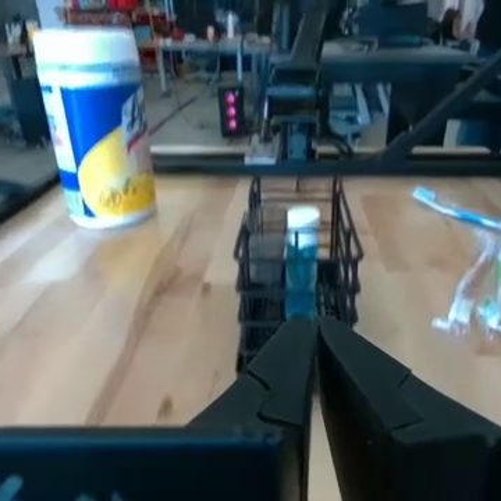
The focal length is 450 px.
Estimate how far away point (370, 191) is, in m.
0.653
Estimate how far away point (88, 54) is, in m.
0.458
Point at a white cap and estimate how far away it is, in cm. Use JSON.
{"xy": [304, 215], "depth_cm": 30.9}
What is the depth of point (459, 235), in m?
0.519
